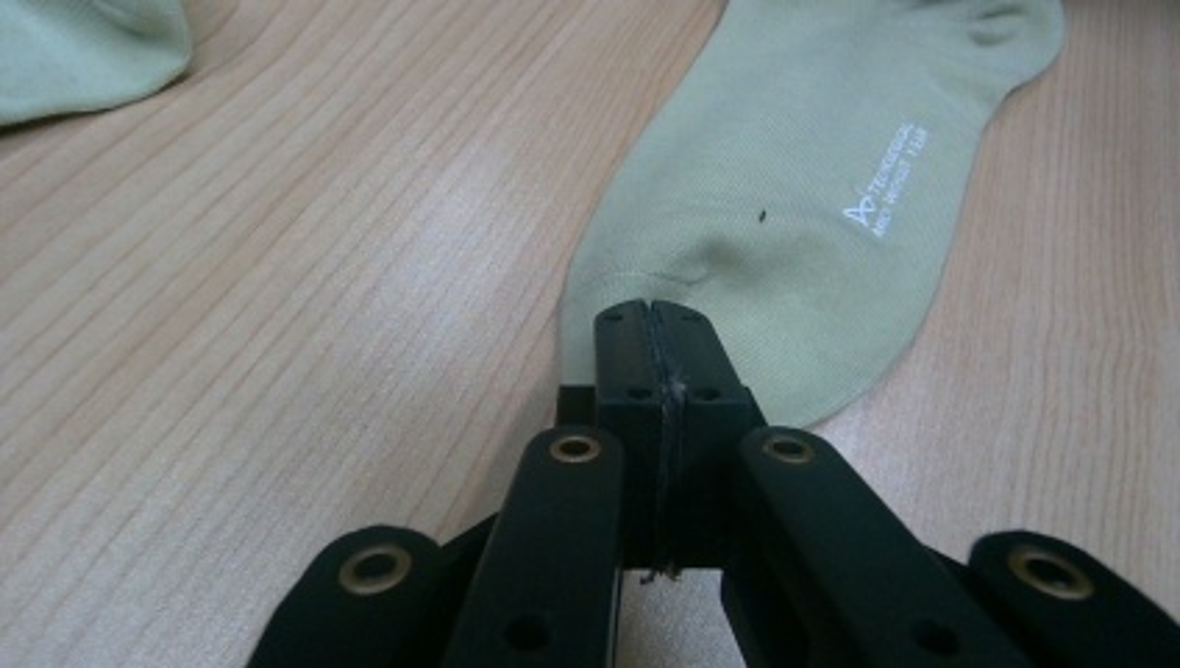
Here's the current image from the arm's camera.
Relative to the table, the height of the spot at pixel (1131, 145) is 0 cm.
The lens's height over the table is 10 cm.
